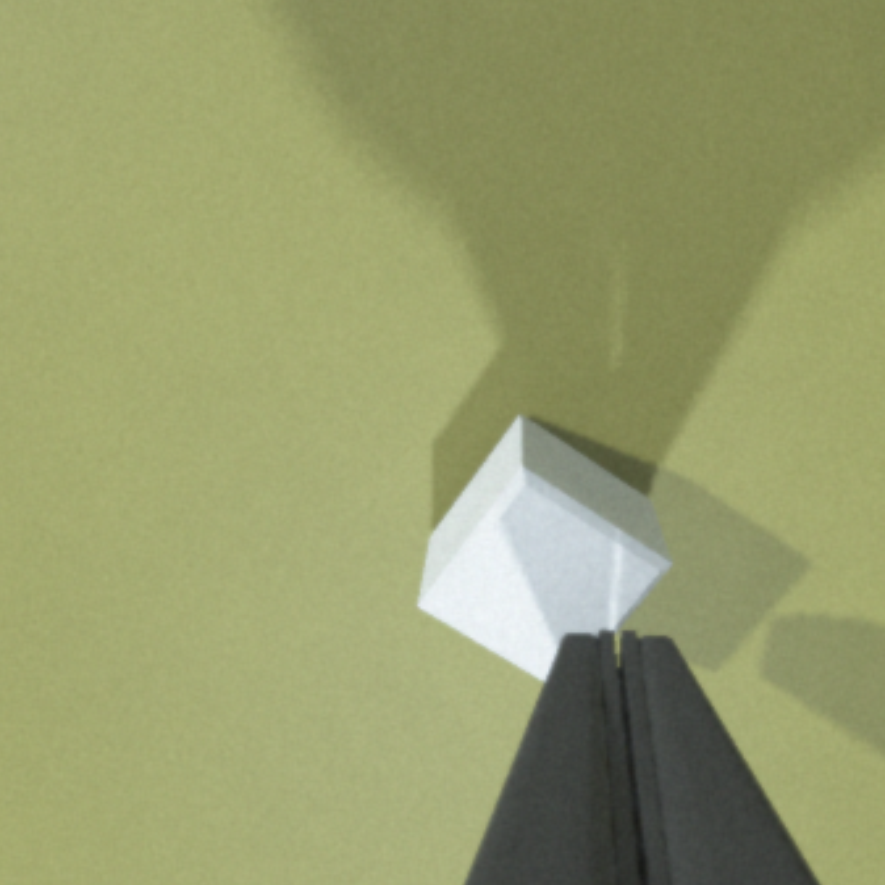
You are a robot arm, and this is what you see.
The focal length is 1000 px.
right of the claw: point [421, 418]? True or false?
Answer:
False.
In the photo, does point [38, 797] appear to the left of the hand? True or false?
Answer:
True.
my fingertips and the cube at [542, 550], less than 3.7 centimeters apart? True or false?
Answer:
True.
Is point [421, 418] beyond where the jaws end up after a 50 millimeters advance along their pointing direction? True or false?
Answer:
False.
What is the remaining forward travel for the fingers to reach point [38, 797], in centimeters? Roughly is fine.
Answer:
2 centimeters.
